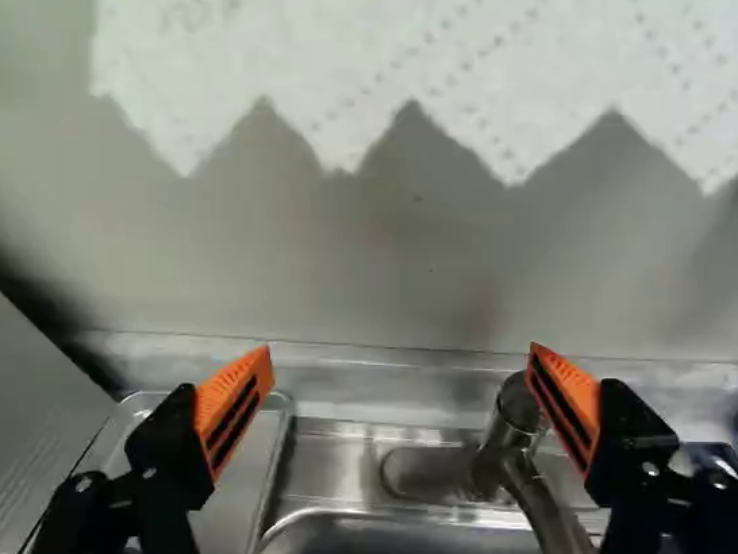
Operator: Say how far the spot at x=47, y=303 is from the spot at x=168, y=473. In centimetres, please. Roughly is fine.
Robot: 47 centimetres.
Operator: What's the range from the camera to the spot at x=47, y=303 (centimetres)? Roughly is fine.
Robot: 43 centimetres.
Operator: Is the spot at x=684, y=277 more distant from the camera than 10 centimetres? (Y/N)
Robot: Y.
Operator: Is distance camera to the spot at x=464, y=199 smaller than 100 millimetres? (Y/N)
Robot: N.
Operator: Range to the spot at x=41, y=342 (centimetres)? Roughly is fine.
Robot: 35 centimetres.
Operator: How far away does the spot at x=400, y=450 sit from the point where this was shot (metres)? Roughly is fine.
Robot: 0.40 metres.
